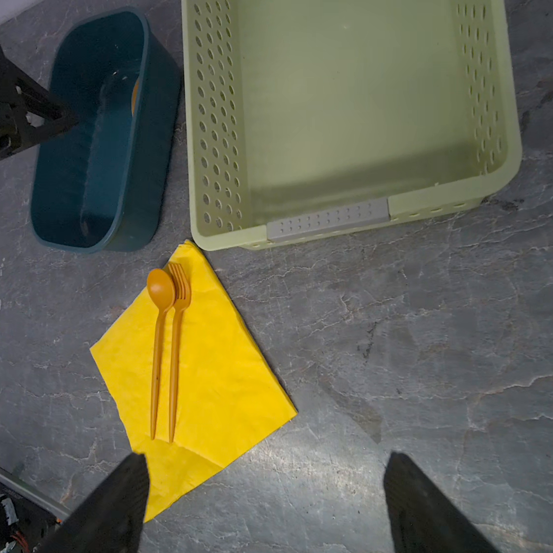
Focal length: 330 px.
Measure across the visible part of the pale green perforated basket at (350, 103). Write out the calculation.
Physical size ≈ 21.7 cm
Edges: (187, 125), (515, 112)
Size in the image = √((515 - 187)² + (125 - 112)²) = 328 px
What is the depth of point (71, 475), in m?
0.426
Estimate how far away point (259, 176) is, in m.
0.323
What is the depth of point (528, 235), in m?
0.229
